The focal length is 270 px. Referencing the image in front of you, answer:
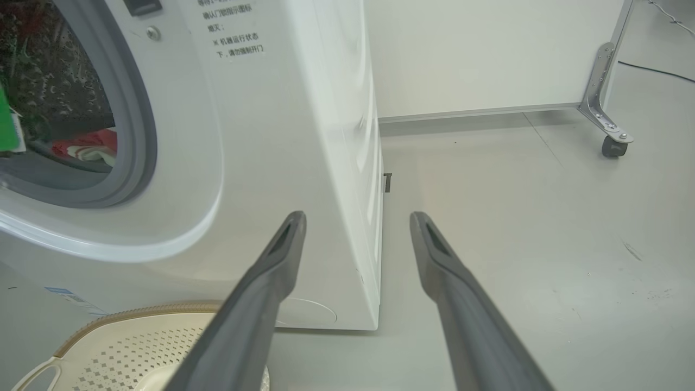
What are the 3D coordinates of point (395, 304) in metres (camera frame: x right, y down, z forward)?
(0.084, 0.158, 0.466)

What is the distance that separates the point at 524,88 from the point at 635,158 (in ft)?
1.03

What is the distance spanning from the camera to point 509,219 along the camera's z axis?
0.56 m

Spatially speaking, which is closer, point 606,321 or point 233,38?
point 233,38

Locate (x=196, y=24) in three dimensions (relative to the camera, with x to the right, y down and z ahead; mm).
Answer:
(-84, -106, 147)

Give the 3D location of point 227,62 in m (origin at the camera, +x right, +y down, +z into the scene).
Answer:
(-0.072, -0.091, 0.160)

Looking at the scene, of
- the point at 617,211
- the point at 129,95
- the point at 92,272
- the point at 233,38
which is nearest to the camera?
the point at 233,38

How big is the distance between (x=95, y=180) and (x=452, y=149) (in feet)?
2.54

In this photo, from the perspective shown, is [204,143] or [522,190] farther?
[522,190]

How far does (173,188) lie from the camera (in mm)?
263

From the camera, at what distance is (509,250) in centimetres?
50.6

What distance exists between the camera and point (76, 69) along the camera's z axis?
250 mm

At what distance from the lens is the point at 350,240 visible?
0.886ft

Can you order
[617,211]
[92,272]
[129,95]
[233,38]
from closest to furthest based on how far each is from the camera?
[233,38]
[129,95]
[92,272]
[617,211]

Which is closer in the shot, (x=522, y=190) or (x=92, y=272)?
(x=92, y=272)

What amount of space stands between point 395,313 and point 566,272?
30.6cm

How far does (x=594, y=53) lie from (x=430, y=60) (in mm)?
388

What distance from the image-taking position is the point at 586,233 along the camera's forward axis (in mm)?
502

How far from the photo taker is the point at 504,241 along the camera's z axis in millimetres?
523

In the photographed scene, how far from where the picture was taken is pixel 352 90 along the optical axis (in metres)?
0.32

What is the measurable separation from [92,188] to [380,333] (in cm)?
42.4

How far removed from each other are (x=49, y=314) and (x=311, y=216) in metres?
0.76

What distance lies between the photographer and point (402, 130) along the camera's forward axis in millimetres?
893
